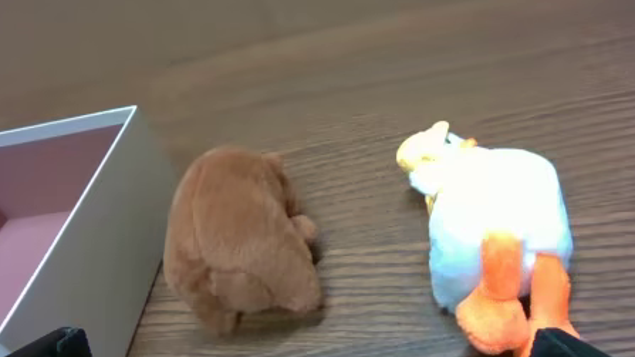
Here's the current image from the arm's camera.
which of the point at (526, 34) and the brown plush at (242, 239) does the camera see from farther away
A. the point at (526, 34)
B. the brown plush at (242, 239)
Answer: A. the point at (526, 34)
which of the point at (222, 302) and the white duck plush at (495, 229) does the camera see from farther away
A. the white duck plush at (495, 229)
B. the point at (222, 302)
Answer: B. the point at (222, 302)
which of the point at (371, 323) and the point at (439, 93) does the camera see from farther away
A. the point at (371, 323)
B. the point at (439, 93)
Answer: B. the point at (439, 93)
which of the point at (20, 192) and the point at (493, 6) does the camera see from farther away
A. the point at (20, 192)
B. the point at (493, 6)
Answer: B. the point at (493, 6)
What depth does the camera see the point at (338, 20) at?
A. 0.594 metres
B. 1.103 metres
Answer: A. 0.594 metres
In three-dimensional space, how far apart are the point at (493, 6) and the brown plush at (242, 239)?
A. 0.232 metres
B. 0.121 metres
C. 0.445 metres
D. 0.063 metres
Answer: C. 0.445 metres
